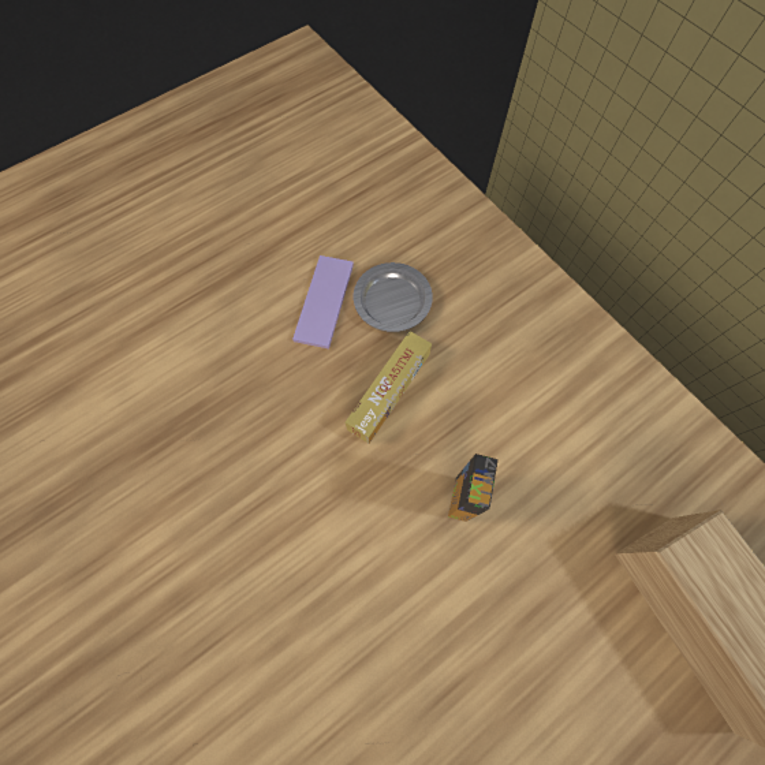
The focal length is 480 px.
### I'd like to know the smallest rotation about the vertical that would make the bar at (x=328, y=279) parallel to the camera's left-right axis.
77°

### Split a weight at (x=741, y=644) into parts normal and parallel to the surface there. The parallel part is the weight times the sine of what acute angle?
0°

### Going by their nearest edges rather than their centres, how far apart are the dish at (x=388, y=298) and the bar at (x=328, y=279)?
0.8 centimeters

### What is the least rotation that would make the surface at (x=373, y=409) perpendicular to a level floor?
90°

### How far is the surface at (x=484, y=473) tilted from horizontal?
0°

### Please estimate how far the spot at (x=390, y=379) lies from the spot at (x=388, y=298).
7.0 centimeters

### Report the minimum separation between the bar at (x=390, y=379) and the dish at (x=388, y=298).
0.6 centimeters

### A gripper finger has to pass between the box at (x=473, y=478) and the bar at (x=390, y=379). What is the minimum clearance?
5.7 centimeters

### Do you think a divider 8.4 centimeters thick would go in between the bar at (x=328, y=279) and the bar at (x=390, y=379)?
no

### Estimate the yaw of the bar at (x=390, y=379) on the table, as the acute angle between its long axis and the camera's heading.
33°

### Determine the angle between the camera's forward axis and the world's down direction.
21°

